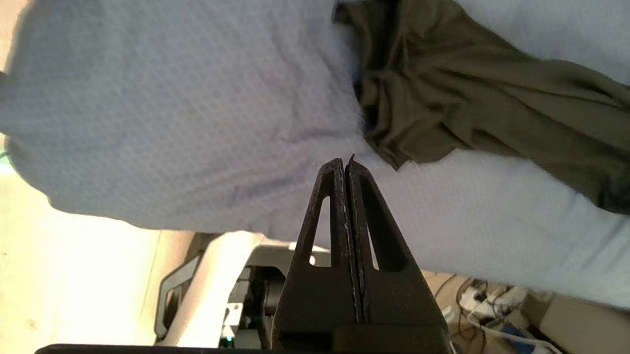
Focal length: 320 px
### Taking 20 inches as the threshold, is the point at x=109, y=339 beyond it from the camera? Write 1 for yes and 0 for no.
1

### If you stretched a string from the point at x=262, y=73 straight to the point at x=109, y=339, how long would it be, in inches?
approximately 39.9 inches

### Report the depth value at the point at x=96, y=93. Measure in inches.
approximately 8.9 inches

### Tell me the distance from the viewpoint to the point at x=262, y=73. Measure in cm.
approximately 24.3 centimeters

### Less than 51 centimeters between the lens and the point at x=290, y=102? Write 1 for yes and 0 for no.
1

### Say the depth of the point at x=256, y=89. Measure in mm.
approximately 246 millimeters

